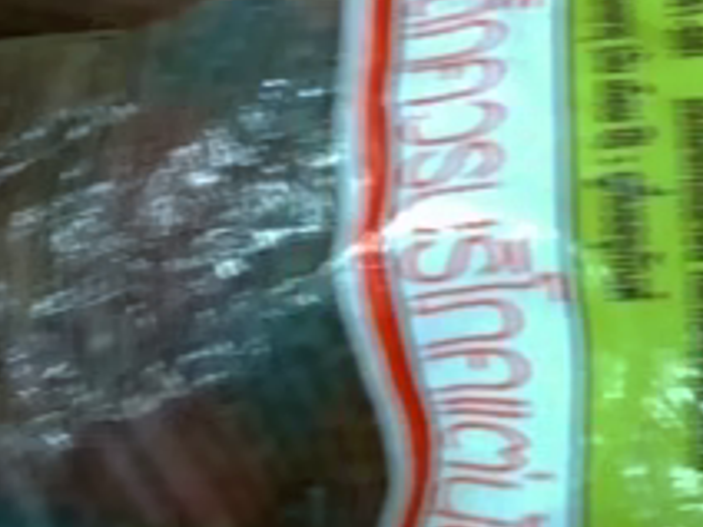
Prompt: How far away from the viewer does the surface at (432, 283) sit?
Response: Roughly 7.9 centimetres from the viewpoint.

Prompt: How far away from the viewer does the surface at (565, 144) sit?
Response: Roughly 7.6 centimetres from the viewpoint.

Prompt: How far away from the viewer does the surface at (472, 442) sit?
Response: Roughly 7.9 centimetres from the viewpoint.

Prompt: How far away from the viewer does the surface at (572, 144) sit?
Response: Roughly 7.6 centimetres from the viewpoint.

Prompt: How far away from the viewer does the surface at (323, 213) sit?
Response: Roughly 8.3 centimetres from the viewpoint.

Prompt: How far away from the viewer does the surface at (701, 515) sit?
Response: Roughly 7.4 centimetres from the viewpoint.

